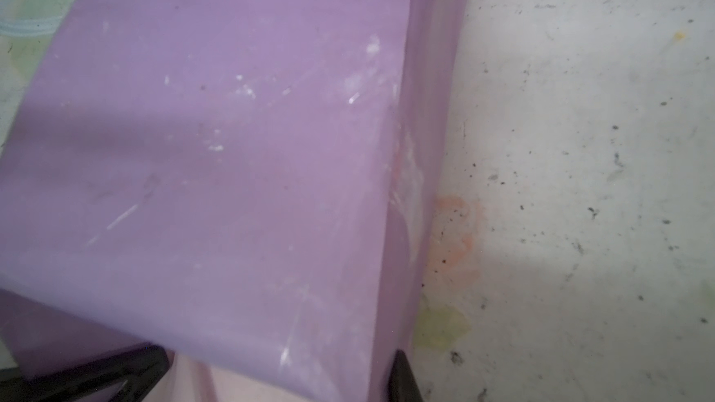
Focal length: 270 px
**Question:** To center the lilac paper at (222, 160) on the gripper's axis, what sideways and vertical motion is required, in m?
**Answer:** left by 0.041, up by 0.066

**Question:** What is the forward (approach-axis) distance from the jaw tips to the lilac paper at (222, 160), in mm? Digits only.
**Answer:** 8

